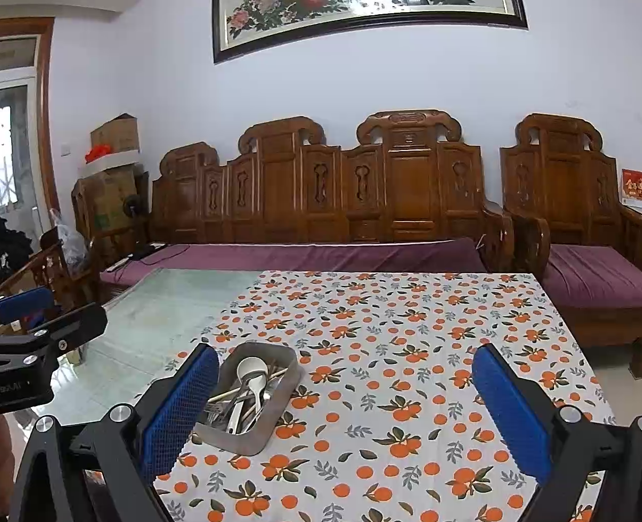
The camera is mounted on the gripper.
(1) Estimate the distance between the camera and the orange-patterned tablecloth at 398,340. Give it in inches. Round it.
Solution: 24
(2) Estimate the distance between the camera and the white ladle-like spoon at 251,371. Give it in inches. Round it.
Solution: 21
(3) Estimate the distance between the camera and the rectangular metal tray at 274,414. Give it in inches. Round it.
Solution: 17
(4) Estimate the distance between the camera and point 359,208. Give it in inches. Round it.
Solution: 61
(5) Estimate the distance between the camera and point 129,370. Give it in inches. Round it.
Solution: 23
